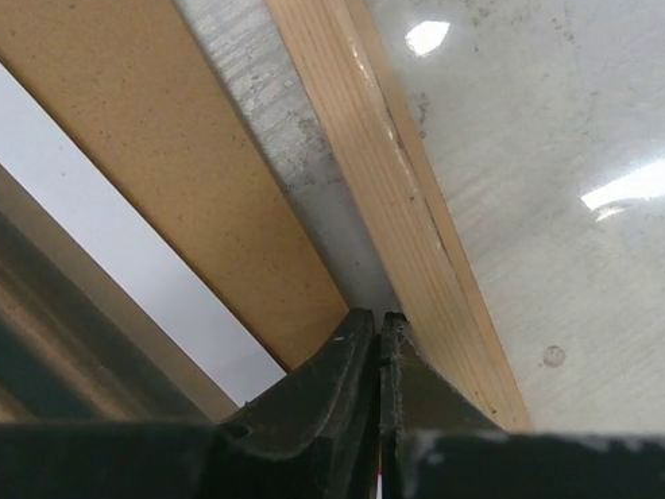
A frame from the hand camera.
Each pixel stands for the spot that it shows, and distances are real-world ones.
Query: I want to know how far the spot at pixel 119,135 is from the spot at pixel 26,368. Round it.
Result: 6 centimeters
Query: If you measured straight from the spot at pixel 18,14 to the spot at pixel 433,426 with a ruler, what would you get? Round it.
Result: 12 centimeters
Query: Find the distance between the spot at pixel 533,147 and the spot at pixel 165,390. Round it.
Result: 11 centimeters
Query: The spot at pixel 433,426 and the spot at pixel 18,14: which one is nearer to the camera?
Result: The spot at pixel 433,426
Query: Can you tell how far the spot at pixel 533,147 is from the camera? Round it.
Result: 14 centimeters
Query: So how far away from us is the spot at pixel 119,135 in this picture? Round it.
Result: 14 centimeters
